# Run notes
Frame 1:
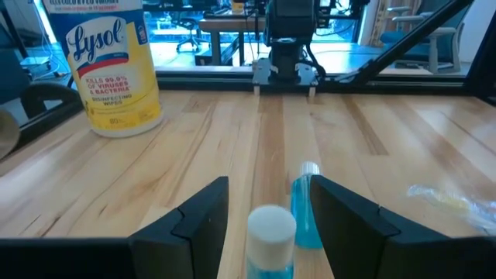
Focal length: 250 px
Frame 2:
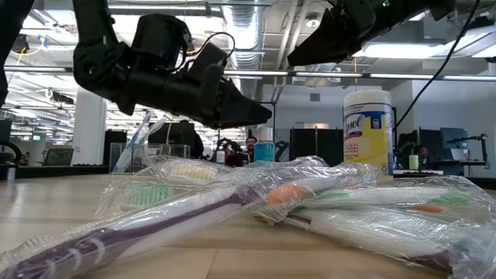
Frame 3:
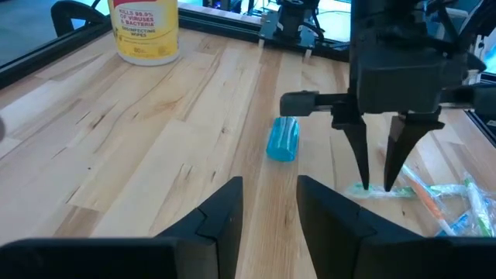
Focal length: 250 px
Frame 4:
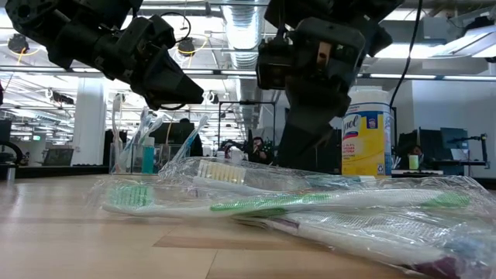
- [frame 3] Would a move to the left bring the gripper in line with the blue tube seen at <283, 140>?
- No
